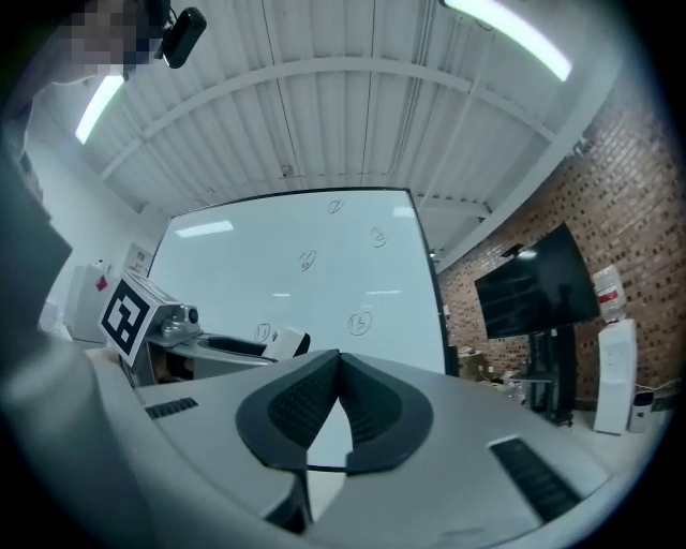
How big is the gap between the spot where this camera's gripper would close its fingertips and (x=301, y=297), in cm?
33.8

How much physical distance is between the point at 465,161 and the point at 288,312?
2.05 meters

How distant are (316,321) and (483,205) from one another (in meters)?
2.62

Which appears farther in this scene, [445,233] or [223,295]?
[445,233]

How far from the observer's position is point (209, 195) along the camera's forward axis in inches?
62.22

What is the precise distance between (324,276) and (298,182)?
5.148ft

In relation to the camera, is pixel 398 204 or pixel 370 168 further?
pixel 370 168

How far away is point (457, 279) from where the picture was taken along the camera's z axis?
241.1 cm

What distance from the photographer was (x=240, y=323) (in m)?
0.41

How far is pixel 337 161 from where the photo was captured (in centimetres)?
137.8

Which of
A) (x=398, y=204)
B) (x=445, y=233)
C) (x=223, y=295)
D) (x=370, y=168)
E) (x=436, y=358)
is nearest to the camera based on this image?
(x=436, y=358)

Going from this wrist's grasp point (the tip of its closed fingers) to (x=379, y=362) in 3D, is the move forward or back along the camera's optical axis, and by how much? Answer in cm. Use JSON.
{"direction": "back", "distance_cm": 2.9}

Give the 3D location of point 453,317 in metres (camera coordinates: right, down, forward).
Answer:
(1.983, 0.783, 2.471)

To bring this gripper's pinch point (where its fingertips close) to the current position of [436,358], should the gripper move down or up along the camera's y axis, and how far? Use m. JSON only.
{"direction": "down", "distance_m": 0.166}

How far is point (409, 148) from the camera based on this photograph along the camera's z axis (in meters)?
1.21

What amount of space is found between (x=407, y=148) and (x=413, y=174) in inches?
12.45

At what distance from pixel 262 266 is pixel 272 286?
0.266 ft

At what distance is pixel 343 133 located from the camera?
43.98 inches

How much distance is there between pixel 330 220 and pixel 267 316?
0.35 m

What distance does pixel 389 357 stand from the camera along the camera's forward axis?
0.37 m

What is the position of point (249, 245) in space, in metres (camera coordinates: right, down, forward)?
(-0.313, -0.097, 0.506)

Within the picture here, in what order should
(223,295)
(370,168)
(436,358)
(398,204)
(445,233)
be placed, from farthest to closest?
(445,233) > (370,168) > (398,204) > (223,295) > (436,358)

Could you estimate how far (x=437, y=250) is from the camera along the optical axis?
2825mm

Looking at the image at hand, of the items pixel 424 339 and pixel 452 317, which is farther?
pixel 452 317

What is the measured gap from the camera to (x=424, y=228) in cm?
224.5

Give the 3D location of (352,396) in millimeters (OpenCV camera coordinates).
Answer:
(6, 66, 75)

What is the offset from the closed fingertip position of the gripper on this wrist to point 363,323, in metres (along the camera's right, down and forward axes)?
(0.064, 0.073, 0.291)
